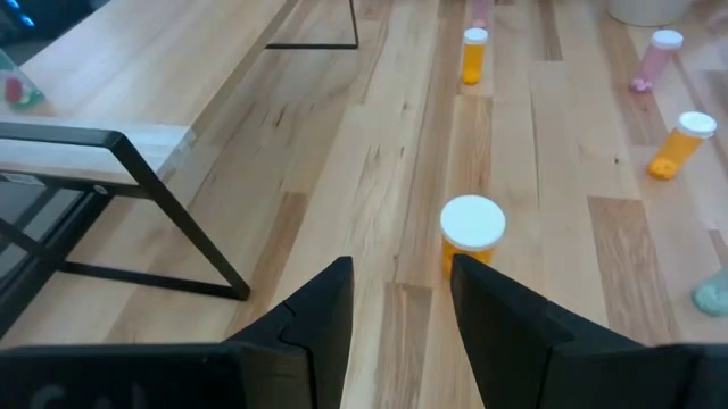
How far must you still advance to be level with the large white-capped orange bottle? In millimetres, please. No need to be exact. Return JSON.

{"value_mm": 138}

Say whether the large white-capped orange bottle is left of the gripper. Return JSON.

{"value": false}

